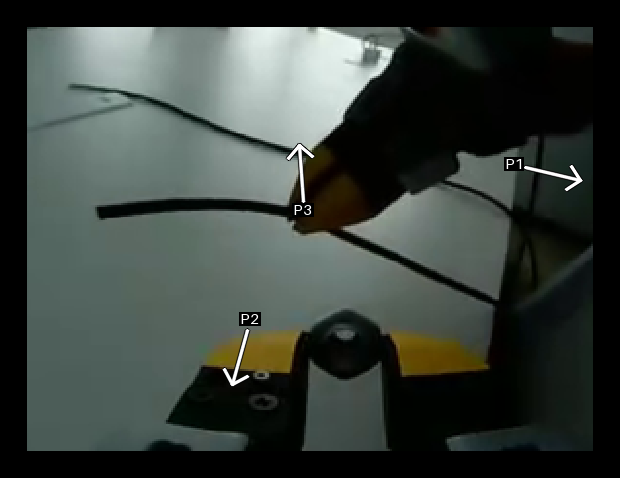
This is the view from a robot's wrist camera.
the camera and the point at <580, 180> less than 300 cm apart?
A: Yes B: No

A

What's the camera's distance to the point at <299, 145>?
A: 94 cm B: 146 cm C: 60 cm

C

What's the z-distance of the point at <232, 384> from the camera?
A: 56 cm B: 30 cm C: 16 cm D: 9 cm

D

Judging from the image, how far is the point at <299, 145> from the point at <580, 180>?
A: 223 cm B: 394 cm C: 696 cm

A

